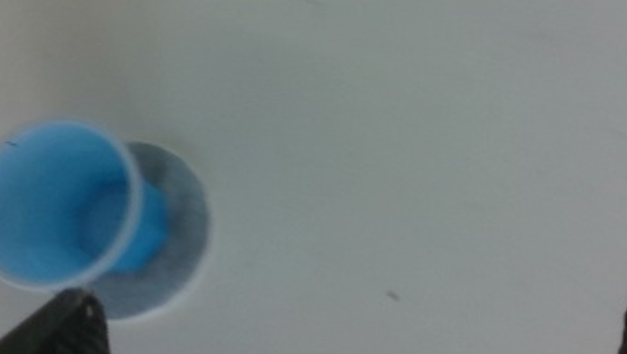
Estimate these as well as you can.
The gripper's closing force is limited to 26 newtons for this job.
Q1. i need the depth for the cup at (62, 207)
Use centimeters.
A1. 39.5

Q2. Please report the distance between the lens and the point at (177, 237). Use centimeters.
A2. 41.6

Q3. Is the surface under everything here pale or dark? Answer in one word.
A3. Pale

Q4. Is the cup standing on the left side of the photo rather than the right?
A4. Yes, on the left.

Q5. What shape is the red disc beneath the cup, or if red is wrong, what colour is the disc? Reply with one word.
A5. Grey

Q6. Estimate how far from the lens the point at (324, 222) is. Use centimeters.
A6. 41.1

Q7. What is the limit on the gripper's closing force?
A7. 26 newtons

